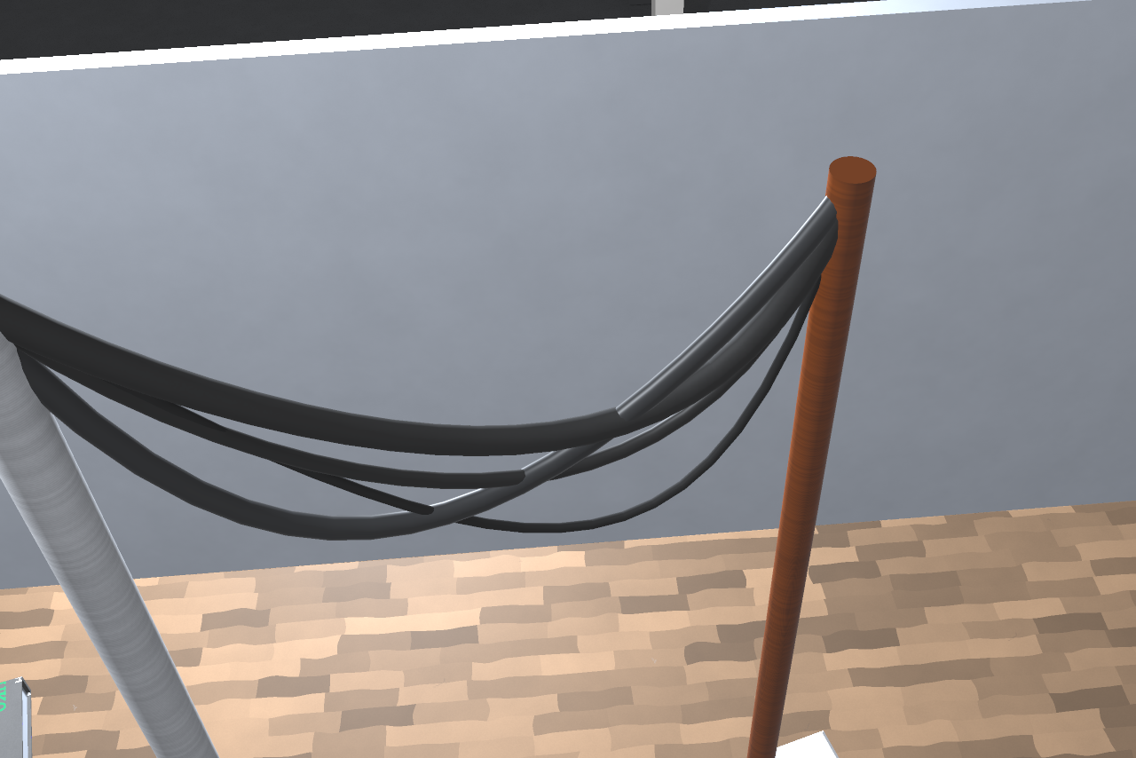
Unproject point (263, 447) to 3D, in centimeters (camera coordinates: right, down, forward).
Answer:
(-8.2, 1.8, 32.6)

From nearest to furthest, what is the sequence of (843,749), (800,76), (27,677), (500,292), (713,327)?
(713,327)
(843,749)
(27,677)
(800,76)
(500,292)

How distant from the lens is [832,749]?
2.124 ft

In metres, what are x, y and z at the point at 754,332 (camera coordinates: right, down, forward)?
(0.056, -0.014, 0.363)

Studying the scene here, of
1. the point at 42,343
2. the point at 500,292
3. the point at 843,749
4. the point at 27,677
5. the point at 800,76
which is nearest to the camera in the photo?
the point at 42,343

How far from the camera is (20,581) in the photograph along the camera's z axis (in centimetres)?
126.1

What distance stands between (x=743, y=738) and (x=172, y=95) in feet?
1.942

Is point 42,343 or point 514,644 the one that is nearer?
point 42,343

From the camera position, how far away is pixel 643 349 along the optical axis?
1.089 meters

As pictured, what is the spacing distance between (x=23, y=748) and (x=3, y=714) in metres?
0.023

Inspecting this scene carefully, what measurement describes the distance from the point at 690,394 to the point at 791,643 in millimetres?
168

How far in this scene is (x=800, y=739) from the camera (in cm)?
65.3

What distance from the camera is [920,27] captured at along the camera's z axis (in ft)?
2.894

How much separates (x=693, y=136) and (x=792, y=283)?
601mm

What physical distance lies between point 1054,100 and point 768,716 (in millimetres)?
612

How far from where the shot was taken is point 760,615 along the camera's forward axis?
72.6cm

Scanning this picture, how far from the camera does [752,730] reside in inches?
21.60

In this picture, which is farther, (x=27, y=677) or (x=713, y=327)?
(x=27, y=677)

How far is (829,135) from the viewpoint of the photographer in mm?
942

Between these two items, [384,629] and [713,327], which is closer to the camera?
[713,327]

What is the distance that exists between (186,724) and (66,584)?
0.271 ft

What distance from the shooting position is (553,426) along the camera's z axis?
363mm

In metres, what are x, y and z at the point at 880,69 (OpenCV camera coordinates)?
(0.232, -0.230, 0.904)
